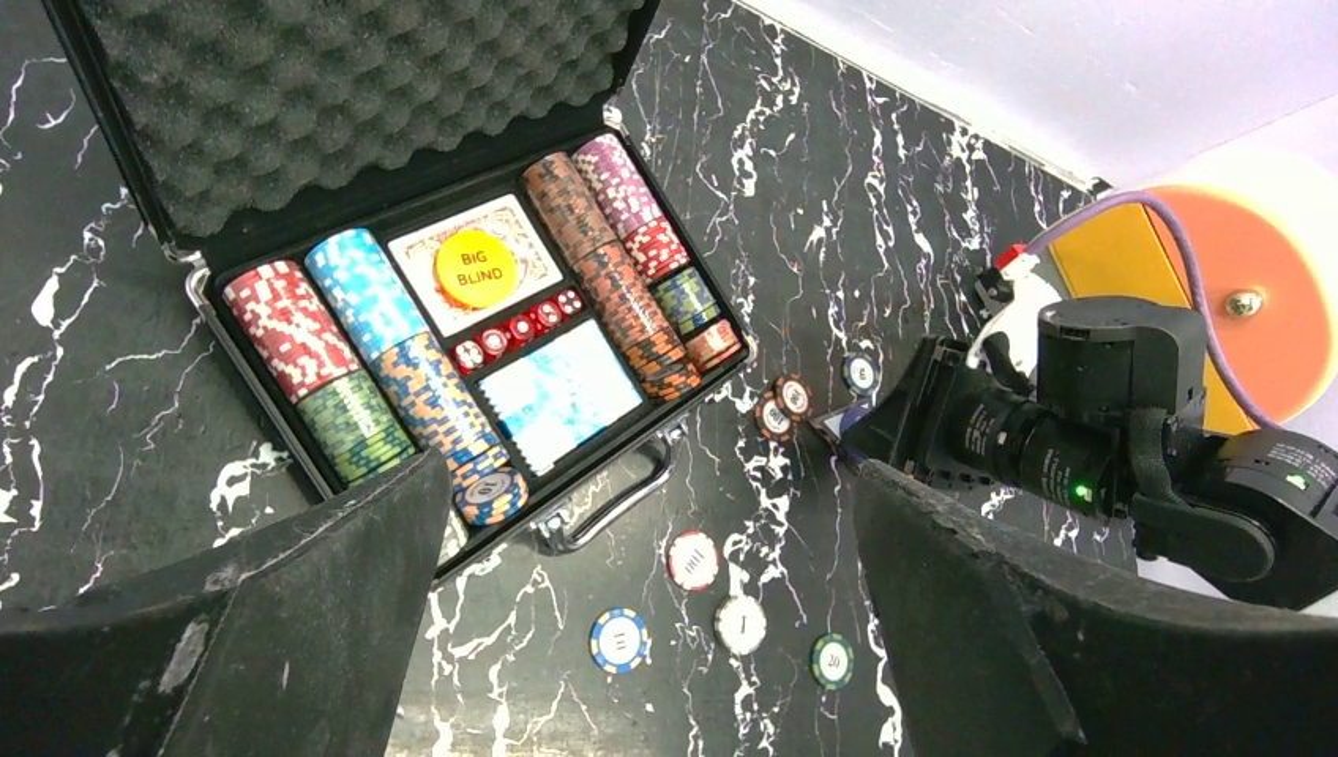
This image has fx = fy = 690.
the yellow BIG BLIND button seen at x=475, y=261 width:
48 millimeters.
